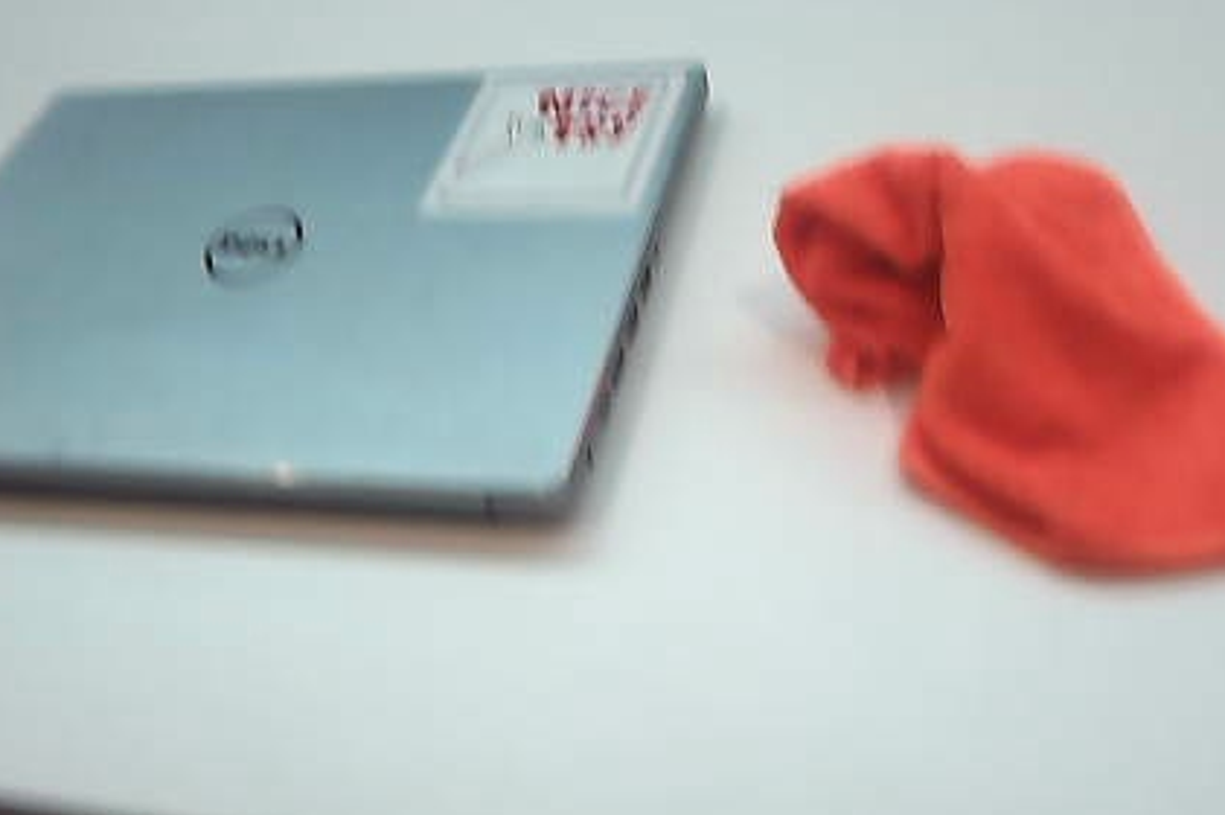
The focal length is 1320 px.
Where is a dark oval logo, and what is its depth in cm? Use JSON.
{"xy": [260, 237], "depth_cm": 52.6}
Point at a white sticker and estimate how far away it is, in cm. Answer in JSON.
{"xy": [545, 146], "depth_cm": 52.7}
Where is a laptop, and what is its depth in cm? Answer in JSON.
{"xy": [333, 292], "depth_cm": 49.3}
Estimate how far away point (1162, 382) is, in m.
0.387
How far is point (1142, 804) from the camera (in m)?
0.324
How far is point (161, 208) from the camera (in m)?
0.555
